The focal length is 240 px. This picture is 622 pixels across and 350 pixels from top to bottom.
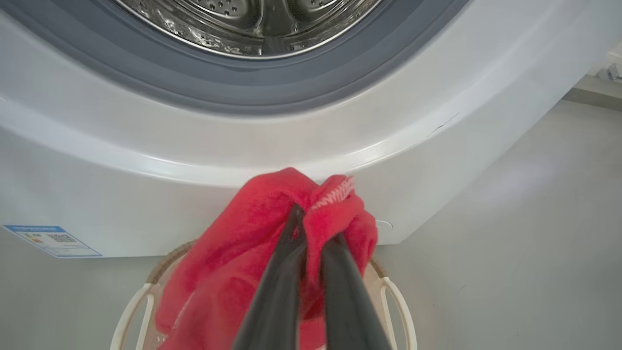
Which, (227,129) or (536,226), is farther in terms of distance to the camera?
(536,226)

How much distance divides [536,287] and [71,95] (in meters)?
0.763

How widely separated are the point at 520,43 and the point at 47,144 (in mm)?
375

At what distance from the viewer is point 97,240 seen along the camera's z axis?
284mm

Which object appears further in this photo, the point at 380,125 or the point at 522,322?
the point at 522,322

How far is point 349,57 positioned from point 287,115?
69 mm

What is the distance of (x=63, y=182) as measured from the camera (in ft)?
0.668

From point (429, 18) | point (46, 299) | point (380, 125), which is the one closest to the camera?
point (429, 18)

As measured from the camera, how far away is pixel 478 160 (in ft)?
0.856

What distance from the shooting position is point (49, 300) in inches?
13.10

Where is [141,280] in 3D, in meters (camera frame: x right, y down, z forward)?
(-0.264, 0.177, 0.369)

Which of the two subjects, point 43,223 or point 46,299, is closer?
point 43,223

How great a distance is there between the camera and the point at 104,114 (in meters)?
0.177

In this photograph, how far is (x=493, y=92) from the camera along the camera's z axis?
18.9cm

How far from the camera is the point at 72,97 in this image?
162 mm

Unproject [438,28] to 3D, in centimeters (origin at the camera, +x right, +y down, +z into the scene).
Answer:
(8.9, -9.6, 16.1)

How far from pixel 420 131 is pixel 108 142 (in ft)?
0.892

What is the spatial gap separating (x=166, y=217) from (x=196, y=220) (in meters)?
0.031

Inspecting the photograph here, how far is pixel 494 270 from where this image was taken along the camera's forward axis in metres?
0.477

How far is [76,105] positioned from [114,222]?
0.492 feet

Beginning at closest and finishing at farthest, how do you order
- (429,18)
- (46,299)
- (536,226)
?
(429,18), (46,299), (536,226)

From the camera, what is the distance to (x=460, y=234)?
521mm

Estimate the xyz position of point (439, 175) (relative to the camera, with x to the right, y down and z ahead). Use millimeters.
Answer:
(150, 9, 273)
